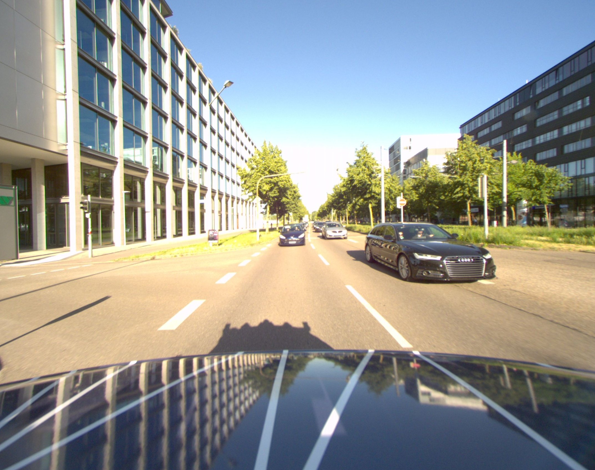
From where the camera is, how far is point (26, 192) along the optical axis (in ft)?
68.1

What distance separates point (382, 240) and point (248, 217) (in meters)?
60.0

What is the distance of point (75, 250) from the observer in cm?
1664

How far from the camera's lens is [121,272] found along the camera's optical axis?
9.47m

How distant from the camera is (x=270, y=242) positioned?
20.7 m

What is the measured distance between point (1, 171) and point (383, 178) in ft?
107

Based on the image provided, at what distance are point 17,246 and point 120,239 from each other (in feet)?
24.3

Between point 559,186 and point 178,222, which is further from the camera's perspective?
point 178,222

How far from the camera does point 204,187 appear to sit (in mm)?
37770

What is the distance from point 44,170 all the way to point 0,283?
15.0 metres

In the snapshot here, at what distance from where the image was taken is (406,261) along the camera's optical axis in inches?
256

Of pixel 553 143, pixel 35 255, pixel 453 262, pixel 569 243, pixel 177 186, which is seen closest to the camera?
pixel 453 262

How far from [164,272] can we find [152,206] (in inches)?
751

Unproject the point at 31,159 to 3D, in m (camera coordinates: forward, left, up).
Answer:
(17.44, 19.52, 5.51)

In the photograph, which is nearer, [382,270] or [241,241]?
[382,270]

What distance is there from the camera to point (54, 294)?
20.8 ft

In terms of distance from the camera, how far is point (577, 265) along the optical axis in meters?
8.86

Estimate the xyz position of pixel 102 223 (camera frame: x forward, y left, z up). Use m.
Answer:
(21.04, 16.87, 1.00)

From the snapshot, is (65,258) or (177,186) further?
(177,186)

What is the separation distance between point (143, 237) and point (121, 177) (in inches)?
429

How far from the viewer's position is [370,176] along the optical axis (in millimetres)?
31451

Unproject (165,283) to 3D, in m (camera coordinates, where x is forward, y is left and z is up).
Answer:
(7.35, 3.90, -1.41)

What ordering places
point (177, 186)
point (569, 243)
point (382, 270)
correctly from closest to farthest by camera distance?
point (382, 270) → point (569, 243) → point (177, 186)
